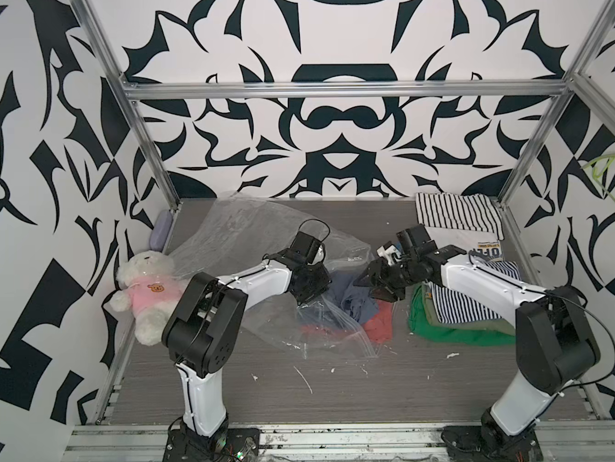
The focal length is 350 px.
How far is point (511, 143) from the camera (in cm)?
111.0
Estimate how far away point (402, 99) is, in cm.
99.4
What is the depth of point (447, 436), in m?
0.758
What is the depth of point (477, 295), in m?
0.592
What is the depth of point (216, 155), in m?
1.127
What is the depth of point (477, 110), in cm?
102.1
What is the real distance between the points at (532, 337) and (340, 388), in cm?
49.5
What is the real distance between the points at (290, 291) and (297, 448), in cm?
35.0
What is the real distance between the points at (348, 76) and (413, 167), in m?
0.390
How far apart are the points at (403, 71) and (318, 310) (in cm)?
67.1
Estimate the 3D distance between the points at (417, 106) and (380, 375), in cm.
74.2
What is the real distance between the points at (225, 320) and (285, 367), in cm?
40.7
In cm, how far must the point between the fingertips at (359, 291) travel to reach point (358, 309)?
4.4
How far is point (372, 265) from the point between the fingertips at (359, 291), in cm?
8.9
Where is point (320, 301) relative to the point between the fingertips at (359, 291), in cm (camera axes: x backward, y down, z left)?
-2.5, 3.1, 9.7
